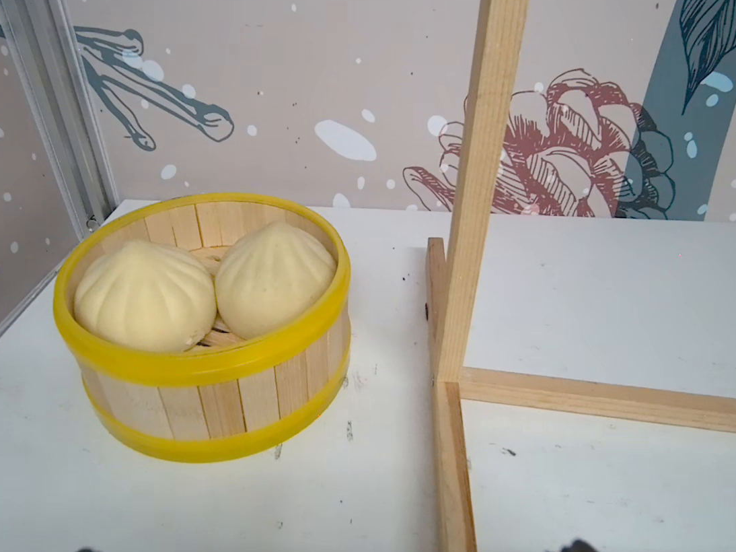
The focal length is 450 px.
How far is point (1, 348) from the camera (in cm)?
30.0
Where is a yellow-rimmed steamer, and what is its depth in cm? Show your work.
Pixel: (223, 408)
Opposite edges: (81, 369), (350, 280)
Apparent span = sqrt((350 - 81)^2 + (369 - 280)^2) = 283 px
Physical span: about 13.8 cm
Depth = focal length * physical span / apparent span = 450 * 13.8 / 283 = 21.9 cm
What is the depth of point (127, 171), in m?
0.489
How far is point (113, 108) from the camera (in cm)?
45.4
